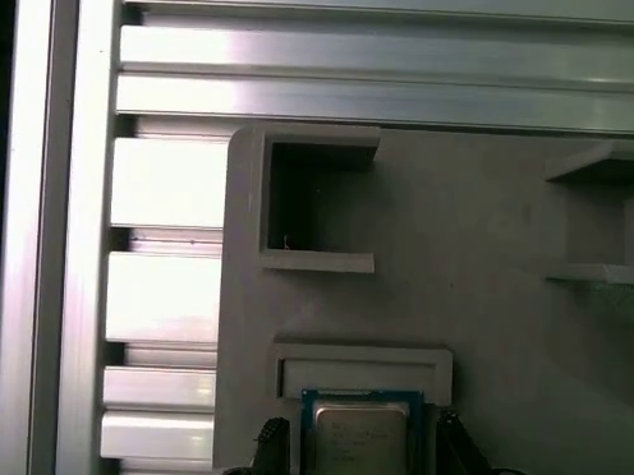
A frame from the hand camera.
Could you tell me how far apart point <527, 304> and the cpu at pixel <361, 447> really are? Answer in a sentence.
=> It's about 7.2 centimetres.
At what distance from the camera does the cpu at pixel <361, 447> appear? Answer in a sentence.
=> That's 15.3 centimetres.
Estimate, in the real 3D scene, the distance from point <162, 243> to point <168, 326>. Tell me briefly.
=> Looks like 2.9 centimetres.
